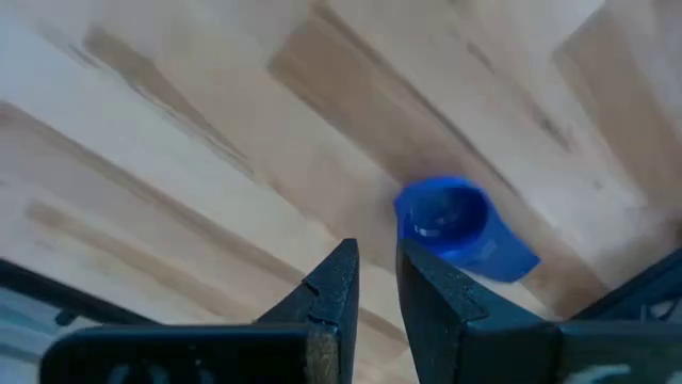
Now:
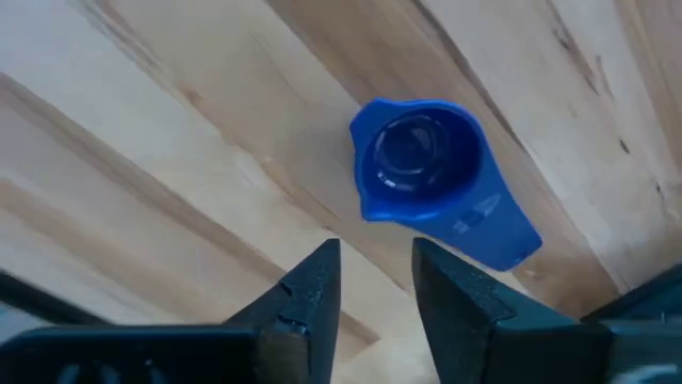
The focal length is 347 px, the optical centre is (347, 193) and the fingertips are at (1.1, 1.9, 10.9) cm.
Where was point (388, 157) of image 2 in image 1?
[420, 217]
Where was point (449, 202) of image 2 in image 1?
[467, 242]
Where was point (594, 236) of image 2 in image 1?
[581, 250]
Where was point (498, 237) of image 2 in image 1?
[506, 260]
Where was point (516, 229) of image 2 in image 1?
[519, 253]
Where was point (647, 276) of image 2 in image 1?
[631, 275]
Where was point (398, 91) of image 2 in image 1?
[426, 170]
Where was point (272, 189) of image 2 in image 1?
[334, 242]
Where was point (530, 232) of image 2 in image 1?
[529, 254]
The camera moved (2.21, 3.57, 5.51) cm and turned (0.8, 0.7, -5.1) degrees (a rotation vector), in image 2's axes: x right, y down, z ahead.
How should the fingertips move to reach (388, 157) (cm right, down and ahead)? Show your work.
Same point in image 1: (420, 217)
Lens distortion: small
Without the rotation = (420, 217) rotated by (-0.8, -0.7, 5.1) degrees = (413, 228)
Disparity in y = 228 − 157 = 71 px
Pixels from centre = 228 − 193 = 35 px
Depth = (focal length × move down − pixels from centre × move ahead) / disparity = (347 × 3.57 − 35 × 5.51) / 71 = (1238.79 − 192.85) / 71 = 1045.94 / 71 = 14.7 cm
Right of the camera = (x − centre x) × depth / focal length = (388 − 347) × 14.7 / 347 = 1.7 cm
Down from the camera = (y − centre y) × depth / focal length = (157 − 193) × 14.7 / 347 = -1.5 cm
Offset = (right, down, depth) − fingertips = (1.7, -1.5, 14.7) − (1.1, 1.9, 10.9) = (0.6, -3.4, 3.8) cm
If I closed now, would that point be between the fingertips? no
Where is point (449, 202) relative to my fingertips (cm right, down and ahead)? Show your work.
Same point in image 1: (467, 242)
Lens distortion: small
Without the rotation = (467, 242) rotated by (-0.8, -0.7, 5.1) degrees = (458, 257)
Disparity in y = 257 − 202 = 55 px
Pixels from centre = 257 − 193 = 64 px
Depth = (focal length × move down − pixels from centre × move ahead) / disparity = (347 × 3.57 − 64 × 5.51) / 55 = (1238.79 − 352.64) / 55 = 886.15 / 55 = 16.1 cm
Right of the camera = (x − centre x) × depth / focal length = (449 − 347) × 16.1 / 347 = 4.7 cm
Down from the camera = (y − centre y) × depth / focal length = (202 − 193) × 16.1 / 347 = 0.4 cm
Offset = (right, down, depth) − fingertips = (4.7, 0.4, 16.1) − (1.1, 1.9, 10.9) = (3.6, -1.5, 5.2) cm
If I closed now, would that point be between the fingertips? no
